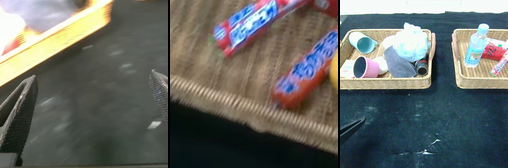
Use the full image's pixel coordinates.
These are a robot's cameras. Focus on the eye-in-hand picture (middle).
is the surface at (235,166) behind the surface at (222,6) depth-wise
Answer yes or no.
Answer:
No
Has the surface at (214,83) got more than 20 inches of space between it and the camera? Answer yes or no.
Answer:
No
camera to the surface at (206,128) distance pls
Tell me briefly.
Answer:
Close to 10.1 inches.
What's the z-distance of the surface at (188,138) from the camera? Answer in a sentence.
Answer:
The depth is 9.9 inches.
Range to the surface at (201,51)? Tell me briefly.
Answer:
Roughly 10.9 inches.
